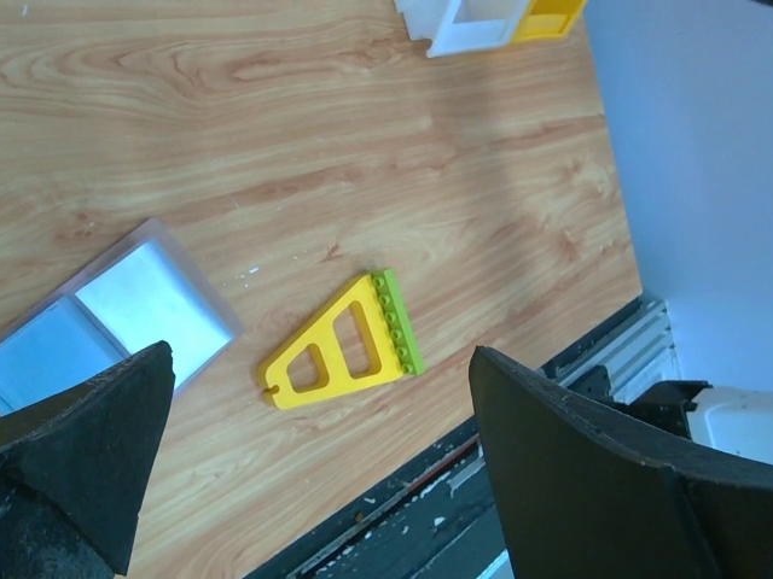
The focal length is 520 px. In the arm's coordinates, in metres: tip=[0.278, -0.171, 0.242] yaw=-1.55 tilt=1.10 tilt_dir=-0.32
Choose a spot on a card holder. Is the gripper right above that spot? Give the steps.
Card holder: pixel (108, 323)
Where the gripper would land: (129, 350)
Offset right in the picture: about -0.017 m
Offset up in the picture: about 0.016 m
Picture right, in the arm's axes = (cos(yaw), sin(yaw)) = (cos(-1.55), sin(-1.55)) = (0.021, -1.000)
Picture up, in the arm's axes = (-sin(yaw), cos(yaw)) = (1.000, 0.021)
Move = offset right * picture right + offset up * picture up = -0.017 * (0.021, -1.000) + 0.016 * (1.000, 0.021) = (0.016, 0.017) m
Goal = tip + move = (0.278, -0.171) + (0.016, 0.017) = (0.294, -0.154) m
Length of the move = sqrt(0.016^2 + 0.017^2) = 0.023 m
Lined up (within 0.02 m)? 0.023 >= 0.02, so no
